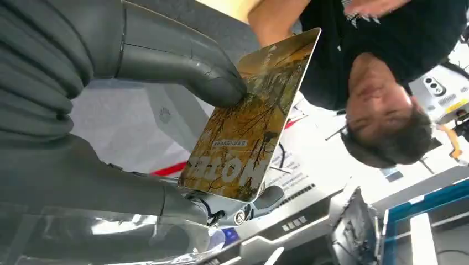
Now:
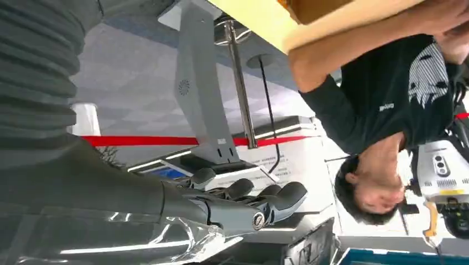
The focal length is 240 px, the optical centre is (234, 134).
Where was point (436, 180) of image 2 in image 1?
[437, 102]
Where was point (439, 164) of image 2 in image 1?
[432, 86]
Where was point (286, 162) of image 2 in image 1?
[291, 156]
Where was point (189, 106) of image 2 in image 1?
[177, 130]
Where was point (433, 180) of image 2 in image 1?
[434, 102]
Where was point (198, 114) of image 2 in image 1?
[189, 133]
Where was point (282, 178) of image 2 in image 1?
[295, 171]
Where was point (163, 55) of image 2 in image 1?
[133, 99]
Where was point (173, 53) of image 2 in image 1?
[142, 93]
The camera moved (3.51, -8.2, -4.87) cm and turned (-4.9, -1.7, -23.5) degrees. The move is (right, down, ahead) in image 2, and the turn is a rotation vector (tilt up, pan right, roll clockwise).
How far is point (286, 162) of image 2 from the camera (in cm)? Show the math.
In image 1: (291, 156)
Lens distortion: small
Without the rotation = (291, 156) rotated by (4.9, 1.7, 23.5) degrees = (289, 158)
Shift in y = 158 - 162 = -4 px, too small to triangulate
Depth by eye ≈ 474.1 cm
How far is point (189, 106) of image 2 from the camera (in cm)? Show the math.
In image 1: (177, 130)
Lens distortion: small
Without the rotation = (177, 130) rotated by (4.9, 1.7, 23.5) degrees = (194, 89)
Shift in y = 89 - 106 = -17 px
Pixels from centre = 89 - 134 = -45 px
Depth = (focal length · move down - pixels from centre · move ahead) / shift = (240 · (-8.2) - (-45) · (-4.87)) / (-17) = (-1968 - 219.15) / (-17) = -2187.15 / (-17) = 128.7 cm
